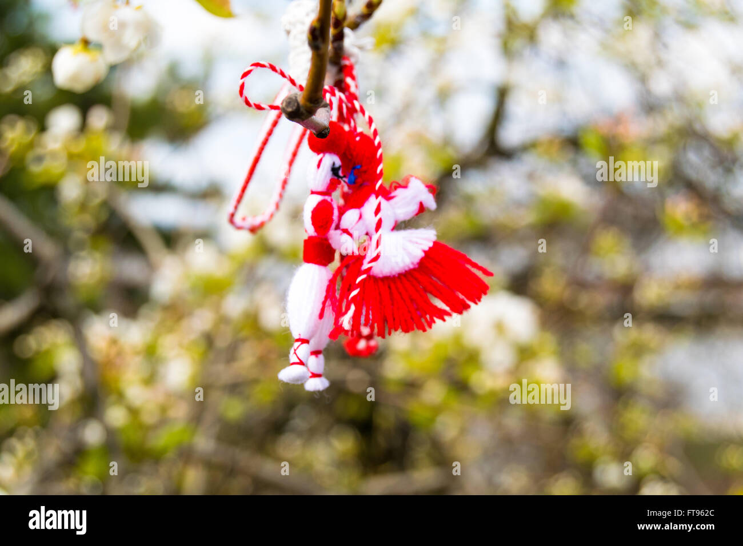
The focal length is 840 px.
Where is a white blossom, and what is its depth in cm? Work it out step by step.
Location: (78, 68)
Edges: (51, 69), (108, 66)
Size in pixels = √((108 − 51)² + (69 − 66)²) = 57 px
True size ≈ 1.6 cm
Depth = focal length × true size ÷ size in pixels = 840 × 1.6 ÷ 57 = 23.6 cm
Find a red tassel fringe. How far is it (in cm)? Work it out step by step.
Location: (413, 293)
Edges: (336, 313), (492, 273)
Size in pixels = √((492 − 336)² + (313 − 273)²) = 161 px
True size ≈ 3.8 cm
Depth = focal length × true size ÷ size in pixels = 840 × 3.8 ÷ 161 = 19.8 cm
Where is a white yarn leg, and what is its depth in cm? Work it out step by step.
Location: (304, 317)
Edges: (294, 382), (312, 264)
Size in pixels = √((312 − 294)² + (382 − 264)²) = 119 px
True size ≈ 2.7 cm
Depth = focal length × true size ÷ size in pixels = 840 × 2.7 ÷ 119 = 19.1 cm
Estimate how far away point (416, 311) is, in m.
0.196
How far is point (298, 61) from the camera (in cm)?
20.9
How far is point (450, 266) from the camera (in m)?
0.197
